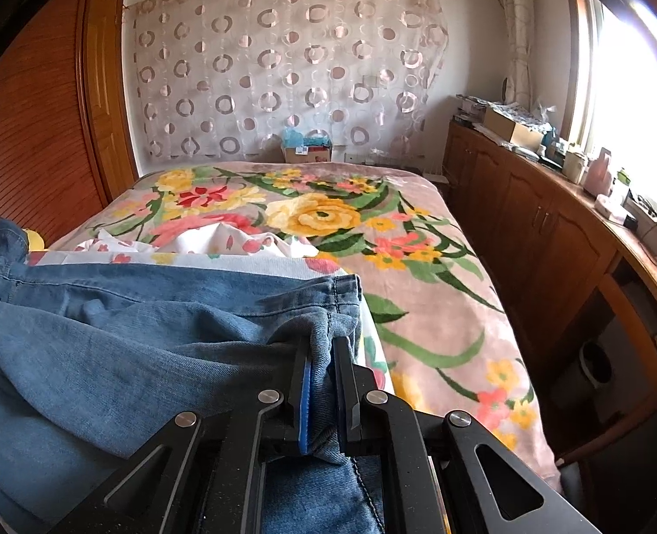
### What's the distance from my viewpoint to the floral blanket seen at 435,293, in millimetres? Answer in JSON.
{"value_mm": 583}

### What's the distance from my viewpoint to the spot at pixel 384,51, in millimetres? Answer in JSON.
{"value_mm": 1256}

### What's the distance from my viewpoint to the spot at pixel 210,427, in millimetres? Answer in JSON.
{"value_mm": 64}

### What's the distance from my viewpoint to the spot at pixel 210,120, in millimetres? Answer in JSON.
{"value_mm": 1541}

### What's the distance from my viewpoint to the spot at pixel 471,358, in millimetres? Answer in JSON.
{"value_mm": 449}

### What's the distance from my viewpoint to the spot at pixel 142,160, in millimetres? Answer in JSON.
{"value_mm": 1672}

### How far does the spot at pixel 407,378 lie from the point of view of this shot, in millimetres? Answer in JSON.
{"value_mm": 421}

